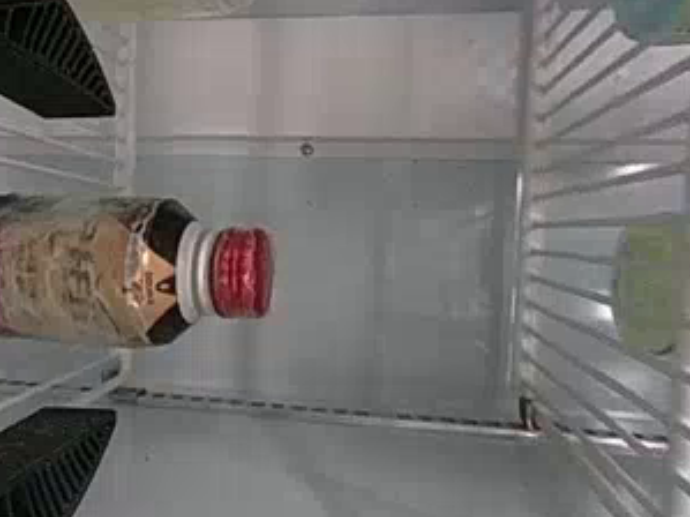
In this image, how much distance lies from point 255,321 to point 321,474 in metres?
0.143

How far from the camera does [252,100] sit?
1.162 feet

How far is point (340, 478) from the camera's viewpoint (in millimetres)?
253

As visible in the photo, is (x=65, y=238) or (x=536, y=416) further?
(x=536, y=416)

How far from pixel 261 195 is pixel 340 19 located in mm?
134

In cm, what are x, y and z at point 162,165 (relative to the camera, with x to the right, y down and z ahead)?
(-13.7, -7.0, 36.4)

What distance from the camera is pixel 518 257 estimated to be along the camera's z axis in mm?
351

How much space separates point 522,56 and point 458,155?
7.5cm

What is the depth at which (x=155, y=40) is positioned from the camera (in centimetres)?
35.6

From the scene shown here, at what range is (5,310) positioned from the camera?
0.189m

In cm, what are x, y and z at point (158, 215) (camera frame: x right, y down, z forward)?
(-7.4, -1.7, 19.3)

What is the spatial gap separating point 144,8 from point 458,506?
264 mm

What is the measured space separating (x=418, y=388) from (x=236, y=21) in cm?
29.4

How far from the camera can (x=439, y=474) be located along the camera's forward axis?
26.7 cm

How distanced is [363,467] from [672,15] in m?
0.241

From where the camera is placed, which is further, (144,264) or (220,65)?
(220,65)

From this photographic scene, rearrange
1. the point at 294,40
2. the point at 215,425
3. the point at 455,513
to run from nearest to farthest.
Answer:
the point at 455,513 → the point at 215,425 → the point at 294,40

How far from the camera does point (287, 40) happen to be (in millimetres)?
351

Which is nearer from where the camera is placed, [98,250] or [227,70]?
[98,250]

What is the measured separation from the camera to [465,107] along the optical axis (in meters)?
0.346

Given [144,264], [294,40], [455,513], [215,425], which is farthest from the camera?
[294,40]

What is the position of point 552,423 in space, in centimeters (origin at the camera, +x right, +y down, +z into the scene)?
(12.4, 9.9, 31.2)

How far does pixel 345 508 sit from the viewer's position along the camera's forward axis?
0.738 ft
